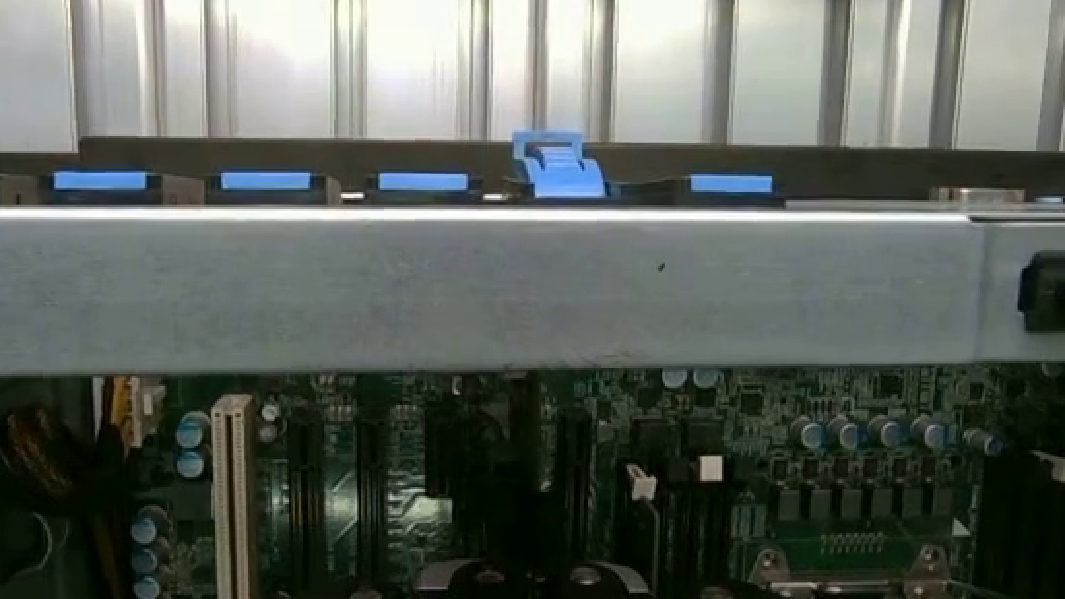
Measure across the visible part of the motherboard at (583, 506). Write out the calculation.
Physical span ≈ 27.1 cm
Edges: (139, 500), (977, 512)
Span in pixels = √((977 - 139)² + (512 - 500)²) = 838 px
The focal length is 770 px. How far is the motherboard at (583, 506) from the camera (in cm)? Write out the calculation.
Depth = focal length · physical span / span in pixels = 770 · 27.1 / 838 = 24.9 cm
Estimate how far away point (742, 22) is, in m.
0.248
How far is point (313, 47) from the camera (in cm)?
23.8
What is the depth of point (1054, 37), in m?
0.256
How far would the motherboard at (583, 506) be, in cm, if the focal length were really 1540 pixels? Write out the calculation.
Depth = focal length · physical span / span in pixels = 1540 · 27.1 / 838 = 49.8 cm
